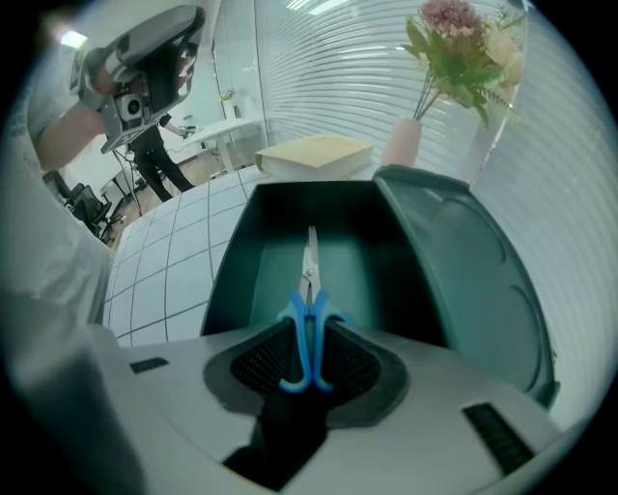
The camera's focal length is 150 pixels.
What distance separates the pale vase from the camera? 6.6 inches
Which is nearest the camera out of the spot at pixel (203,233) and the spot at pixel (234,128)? the spot at pixel (203,233)
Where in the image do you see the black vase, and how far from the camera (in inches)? not in this picture
